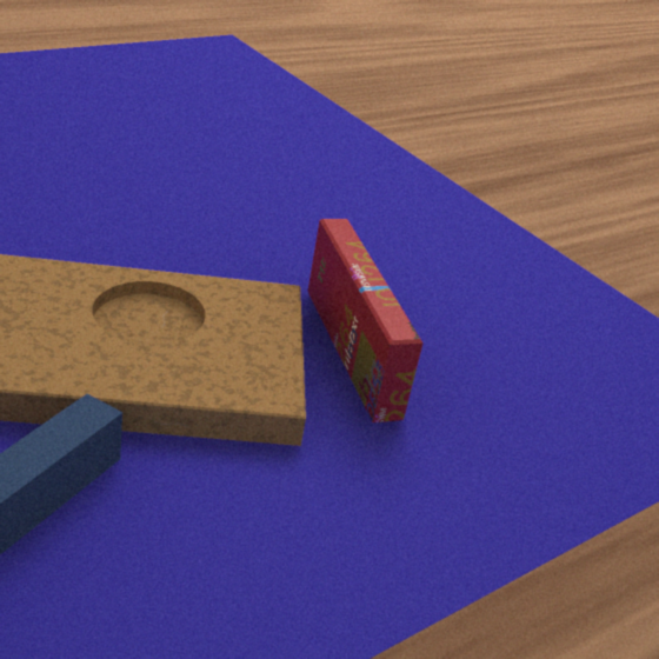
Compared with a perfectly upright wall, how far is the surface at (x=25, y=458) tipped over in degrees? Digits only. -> 90
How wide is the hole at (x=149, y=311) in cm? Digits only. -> 3.1
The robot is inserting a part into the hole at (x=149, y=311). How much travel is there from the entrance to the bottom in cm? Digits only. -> 0.4
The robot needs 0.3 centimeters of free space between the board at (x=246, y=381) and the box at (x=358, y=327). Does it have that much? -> yep
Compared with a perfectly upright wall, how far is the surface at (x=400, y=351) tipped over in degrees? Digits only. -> 0
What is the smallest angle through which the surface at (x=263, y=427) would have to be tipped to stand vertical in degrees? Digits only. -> 0
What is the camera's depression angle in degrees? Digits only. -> 34
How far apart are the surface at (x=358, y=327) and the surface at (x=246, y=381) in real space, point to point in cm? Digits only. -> 3.5
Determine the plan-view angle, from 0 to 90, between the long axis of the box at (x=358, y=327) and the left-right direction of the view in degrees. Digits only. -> 73
